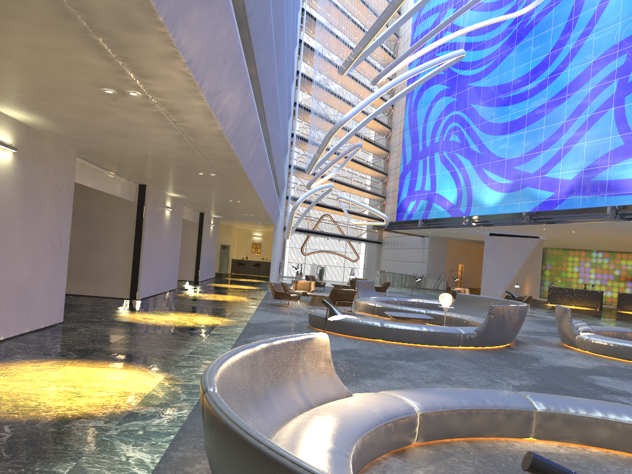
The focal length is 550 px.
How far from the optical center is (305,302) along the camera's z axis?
20016 millimetres

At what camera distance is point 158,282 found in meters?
18.5

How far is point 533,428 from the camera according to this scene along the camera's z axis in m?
5.53

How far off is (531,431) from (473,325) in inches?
362

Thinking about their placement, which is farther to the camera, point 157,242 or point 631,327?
point 631,327

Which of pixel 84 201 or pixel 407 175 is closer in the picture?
pixel 84 201

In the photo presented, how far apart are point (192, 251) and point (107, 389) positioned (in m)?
21.1

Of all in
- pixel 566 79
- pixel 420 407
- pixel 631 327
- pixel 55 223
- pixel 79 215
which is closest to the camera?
pixel 420 407

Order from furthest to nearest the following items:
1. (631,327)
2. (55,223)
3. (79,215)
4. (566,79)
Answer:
(566,79) → (631,327) → (79,215) → (55,223)

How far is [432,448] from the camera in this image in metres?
5.14

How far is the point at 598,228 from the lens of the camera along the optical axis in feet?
86.1

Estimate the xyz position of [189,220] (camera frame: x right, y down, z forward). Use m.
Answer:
(-5.77, -1.63, 25.01)

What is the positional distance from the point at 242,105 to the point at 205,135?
2.46 ft

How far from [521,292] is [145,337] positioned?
38.2 metres

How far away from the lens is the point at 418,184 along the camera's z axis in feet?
130

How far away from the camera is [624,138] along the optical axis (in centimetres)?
2358

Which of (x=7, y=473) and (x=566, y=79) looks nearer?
(x=7, y=473)

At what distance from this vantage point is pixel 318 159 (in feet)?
89.4

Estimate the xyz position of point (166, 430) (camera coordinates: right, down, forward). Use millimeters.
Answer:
(-1383, 1615, 5055)

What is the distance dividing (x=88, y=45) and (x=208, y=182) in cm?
965

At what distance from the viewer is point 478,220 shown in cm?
3027

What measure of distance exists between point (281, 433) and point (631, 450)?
3650 mm

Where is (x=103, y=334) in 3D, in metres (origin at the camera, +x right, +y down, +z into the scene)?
(-3.83, 1.42, 9.85)
